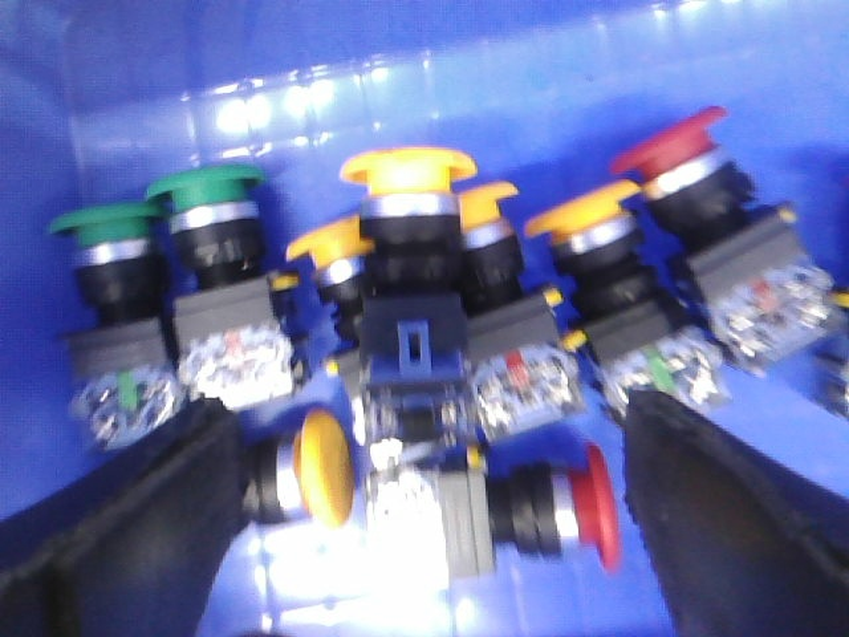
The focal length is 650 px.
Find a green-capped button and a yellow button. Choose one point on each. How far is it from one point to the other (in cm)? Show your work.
Green-capped button: pixel (214, 185), depth ≈ 21.0 cm
Yellow button: pixel (414, 169), depth ≈ 17.7 cm
Gap across the image ≈ 6.5 cm
Depth gap = 21.0 - 17.7 = 3.3 cm
Total distance = sqrt(gap across the image^2 + depth gap^2) = sqrt(6.5^2 + 3.3^2) = 7.3 cm
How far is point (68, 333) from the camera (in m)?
0.216
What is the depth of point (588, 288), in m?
0.207
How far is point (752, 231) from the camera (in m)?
0.199
